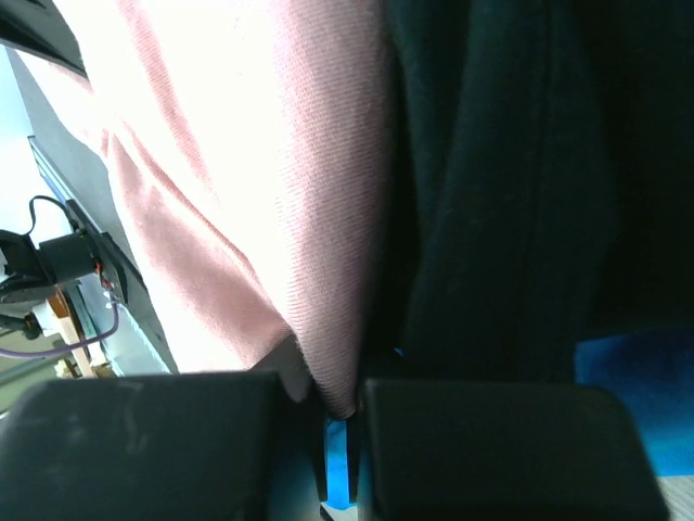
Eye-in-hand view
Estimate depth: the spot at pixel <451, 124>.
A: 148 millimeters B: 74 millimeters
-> B
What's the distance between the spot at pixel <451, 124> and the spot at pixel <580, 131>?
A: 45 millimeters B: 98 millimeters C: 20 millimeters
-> C
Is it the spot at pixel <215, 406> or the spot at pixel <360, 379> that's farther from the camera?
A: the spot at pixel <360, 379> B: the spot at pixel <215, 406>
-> A
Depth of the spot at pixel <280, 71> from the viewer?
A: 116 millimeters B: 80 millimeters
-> B
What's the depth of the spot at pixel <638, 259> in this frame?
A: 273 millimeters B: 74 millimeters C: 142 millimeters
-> B
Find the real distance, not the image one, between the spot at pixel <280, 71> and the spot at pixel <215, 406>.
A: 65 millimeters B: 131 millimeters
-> A
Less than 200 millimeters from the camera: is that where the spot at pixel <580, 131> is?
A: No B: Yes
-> B
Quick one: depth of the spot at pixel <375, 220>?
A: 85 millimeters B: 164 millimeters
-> A
